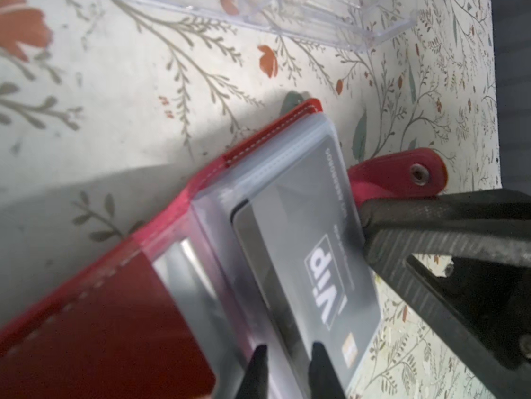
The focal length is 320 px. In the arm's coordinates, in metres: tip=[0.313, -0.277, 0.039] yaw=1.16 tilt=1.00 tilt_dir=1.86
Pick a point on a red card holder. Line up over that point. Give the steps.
Red card holder: pixel (109, 314)
Spot straight below the gripper: (287, 359)
Gap right in the picture ≈ -0.046 m
Gap up in the picture ≈ 0.021 m
Picture right, in the arm's axes = (cos(yaw), sin(yaw)) = (cos(1.16), sin(1.16)) = (0.399, 0.917)
Picture up, in the arm's axes = (-sin(yaw), cos(yaw)) = (-0.917, 0.399)
Move = gap right × picture right + gap up × picture up = -0.046 × (0.399, 0.917) + 0.021 × (-0.917, 0.399) = (-0.038, -0.034) m
Goal = tip + move = (0.313, -0.277) + (-0.038, -0.034) = (0.275, -0.311) m
Distance to move = √((-0.038)² + (-0.034)²) = 0.051 m
Lined up before moving (within 0.02 m)? 0.051 ≥ 0.02, so no
